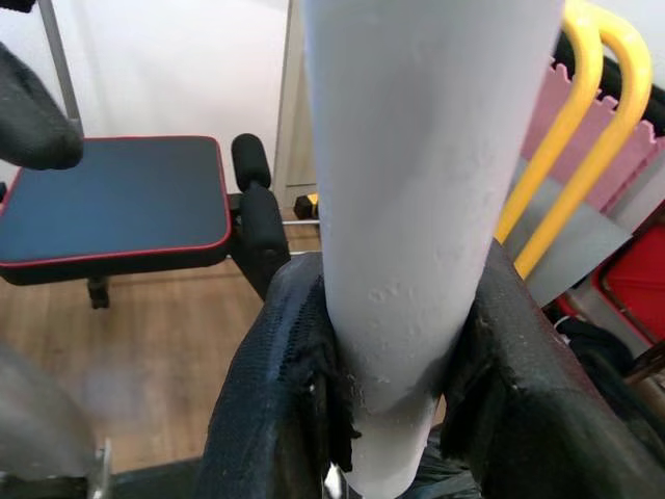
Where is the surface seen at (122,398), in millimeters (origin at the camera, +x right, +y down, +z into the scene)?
(-430, 309, 848)

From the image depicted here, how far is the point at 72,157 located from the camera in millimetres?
125

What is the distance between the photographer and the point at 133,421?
82.3 centimetres

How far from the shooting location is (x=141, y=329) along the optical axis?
3.192 ft

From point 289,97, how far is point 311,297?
1.032 meters

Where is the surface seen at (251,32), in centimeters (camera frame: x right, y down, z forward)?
(-18.0, -46.2, 91.3)

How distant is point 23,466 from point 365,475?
43.9 cm

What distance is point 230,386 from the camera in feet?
0.198

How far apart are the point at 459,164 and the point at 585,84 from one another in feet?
2.119

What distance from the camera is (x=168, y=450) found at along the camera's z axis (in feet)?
2.623

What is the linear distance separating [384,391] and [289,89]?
103.4cm

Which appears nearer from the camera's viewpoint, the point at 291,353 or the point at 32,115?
the point at 291,353

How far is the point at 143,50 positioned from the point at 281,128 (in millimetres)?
345

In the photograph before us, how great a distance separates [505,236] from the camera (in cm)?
75.4

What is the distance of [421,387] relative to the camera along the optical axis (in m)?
0.070

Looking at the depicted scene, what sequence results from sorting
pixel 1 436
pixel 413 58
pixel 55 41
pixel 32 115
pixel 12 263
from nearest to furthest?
pixel 413 58
pixel 32 115
pixel 1 436
pixel 12 263
pixel 55 41

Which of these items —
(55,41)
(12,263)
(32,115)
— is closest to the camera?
(32,115)

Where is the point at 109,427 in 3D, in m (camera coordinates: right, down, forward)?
(-0.433, 0.349, 0.807)

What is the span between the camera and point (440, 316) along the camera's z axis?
0.197 ft

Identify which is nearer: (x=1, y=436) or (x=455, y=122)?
(x=455, y=122)

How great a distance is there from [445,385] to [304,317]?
28mm

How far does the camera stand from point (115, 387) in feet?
2.825

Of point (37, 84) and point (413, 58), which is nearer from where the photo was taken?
point (413, 58)
